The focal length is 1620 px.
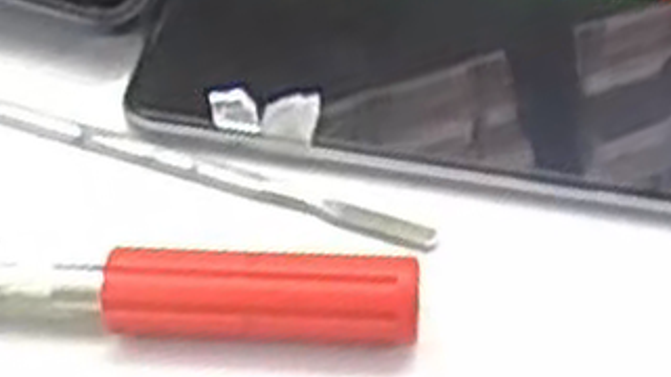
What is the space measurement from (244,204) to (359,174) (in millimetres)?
28

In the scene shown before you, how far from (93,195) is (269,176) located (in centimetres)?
4.1

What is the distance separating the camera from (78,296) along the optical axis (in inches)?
13.94

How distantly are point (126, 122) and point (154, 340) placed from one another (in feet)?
0.216

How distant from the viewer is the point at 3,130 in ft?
1.313

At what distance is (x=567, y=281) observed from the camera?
0.368 meters

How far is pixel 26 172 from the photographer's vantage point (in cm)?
39.3

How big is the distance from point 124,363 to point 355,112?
394 mm

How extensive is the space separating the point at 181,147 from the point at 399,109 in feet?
1.151

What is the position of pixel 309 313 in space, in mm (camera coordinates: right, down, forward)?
(-6, 27, 346)

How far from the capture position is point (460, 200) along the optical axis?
1.256 ft

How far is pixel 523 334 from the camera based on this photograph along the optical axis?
35.6cm

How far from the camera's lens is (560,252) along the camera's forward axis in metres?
0.374

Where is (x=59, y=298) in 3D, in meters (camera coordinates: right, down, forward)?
(-0.059, 0.024, 0.354)

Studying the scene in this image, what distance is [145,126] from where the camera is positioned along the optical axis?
15.64 inches

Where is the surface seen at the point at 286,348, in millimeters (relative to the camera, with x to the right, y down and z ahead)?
(-11, 35, 355)

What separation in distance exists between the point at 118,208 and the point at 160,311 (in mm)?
43

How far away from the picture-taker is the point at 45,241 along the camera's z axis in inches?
15.00
